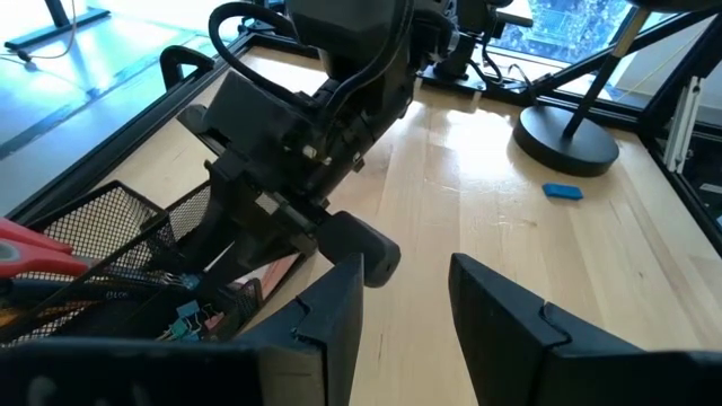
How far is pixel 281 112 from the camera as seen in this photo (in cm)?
20.3

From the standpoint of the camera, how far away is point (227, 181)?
0.232 m

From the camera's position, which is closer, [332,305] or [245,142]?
[332,305]

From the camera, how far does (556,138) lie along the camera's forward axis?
0.526 m

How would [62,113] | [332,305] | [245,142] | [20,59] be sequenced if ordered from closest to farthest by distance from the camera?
[332,305] < [245,142] < [62,113] < [20,59]

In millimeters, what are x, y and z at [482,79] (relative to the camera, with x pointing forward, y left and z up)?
(644, -209, 226)

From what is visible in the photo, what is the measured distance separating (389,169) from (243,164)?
0.842 ft

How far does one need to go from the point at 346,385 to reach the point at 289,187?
16.0 centimetres

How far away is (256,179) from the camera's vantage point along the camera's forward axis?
227mm

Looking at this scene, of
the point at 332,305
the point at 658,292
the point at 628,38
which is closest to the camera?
the point at 332,305

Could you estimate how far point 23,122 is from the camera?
167.1 centimetres

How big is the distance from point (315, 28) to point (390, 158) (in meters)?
0.297

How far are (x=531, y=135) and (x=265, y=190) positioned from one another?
433 millimetres

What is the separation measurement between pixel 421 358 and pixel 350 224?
0.145 meters

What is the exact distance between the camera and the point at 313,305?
0.236 feet

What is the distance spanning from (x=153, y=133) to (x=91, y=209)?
23.4 centimetres

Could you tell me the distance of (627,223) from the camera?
1.486 ft

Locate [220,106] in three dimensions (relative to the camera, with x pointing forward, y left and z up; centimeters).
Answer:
(22.1, 8.7, 6.1)

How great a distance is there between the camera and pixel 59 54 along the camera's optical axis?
2110 millimetres

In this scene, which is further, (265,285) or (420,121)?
(420,121)

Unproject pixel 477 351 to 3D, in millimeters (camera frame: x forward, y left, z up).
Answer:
(83, -26, -33)

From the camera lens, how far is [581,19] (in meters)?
2.703

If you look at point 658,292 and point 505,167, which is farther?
point 505,167
